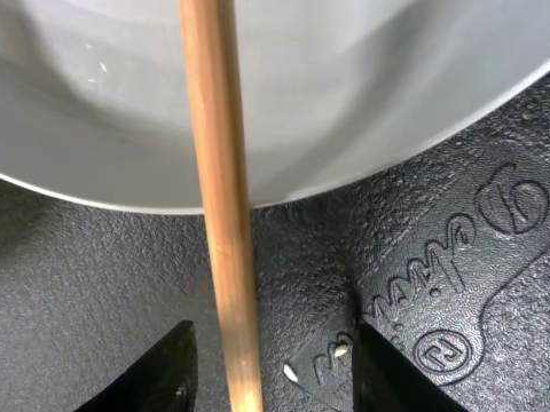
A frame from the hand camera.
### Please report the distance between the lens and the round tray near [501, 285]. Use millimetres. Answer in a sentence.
Measured from the camera, the round tray near [501, 285] is 89 mm away.

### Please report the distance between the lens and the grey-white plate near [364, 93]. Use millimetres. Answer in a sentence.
Measured from the camera, the grey-white plate near [364, 93] is 70 mm away.

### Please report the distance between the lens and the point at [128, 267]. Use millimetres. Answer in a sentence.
Measured from the camera, the point at [128, 267] is 106 mm away.

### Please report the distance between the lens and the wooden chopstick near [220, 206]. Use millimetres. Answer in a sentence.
Measured from the camera, the wooden chopstick near [220, 206] is 67 mm away.

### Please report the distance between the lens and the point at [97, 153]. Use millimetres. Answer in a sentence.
Measured from the camera, the point at [97, 153] is 82 mm away.

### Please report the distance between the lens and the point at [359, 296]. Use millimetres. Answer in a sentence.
Measured from the camera, the point at [359, 296] is 97 mm away.

